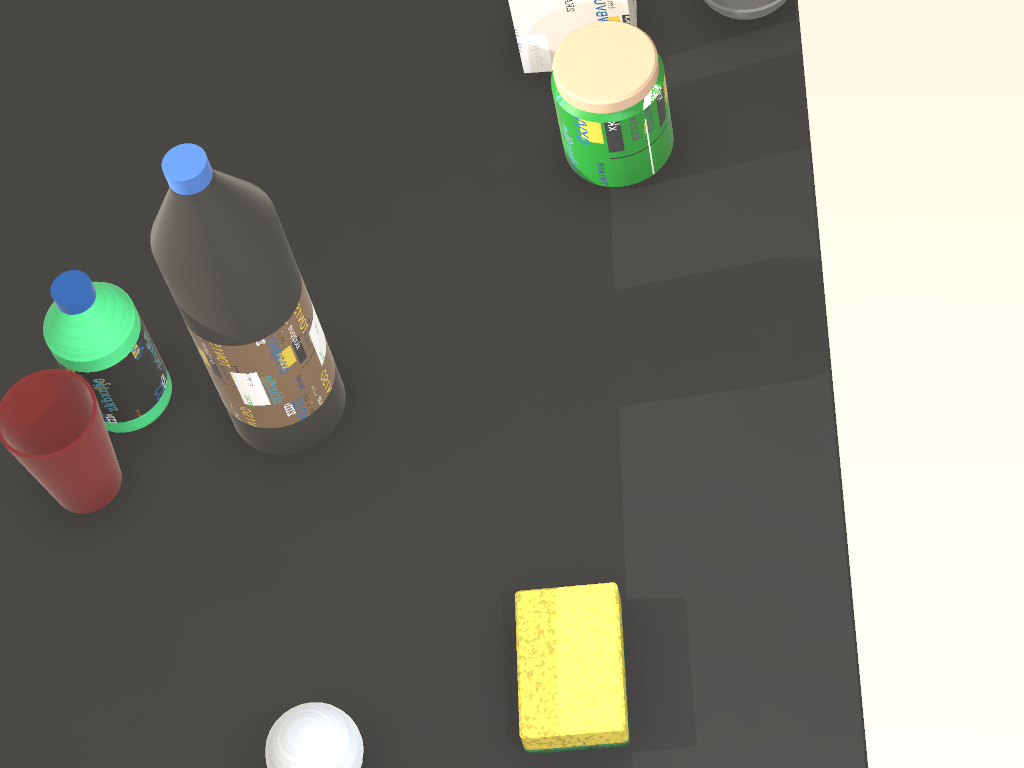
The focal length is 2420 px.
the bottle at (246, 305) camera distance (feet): 5.4
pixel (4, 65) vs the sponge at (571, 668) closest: sponge at (571, 668)
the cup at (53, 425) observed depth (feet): 5.9
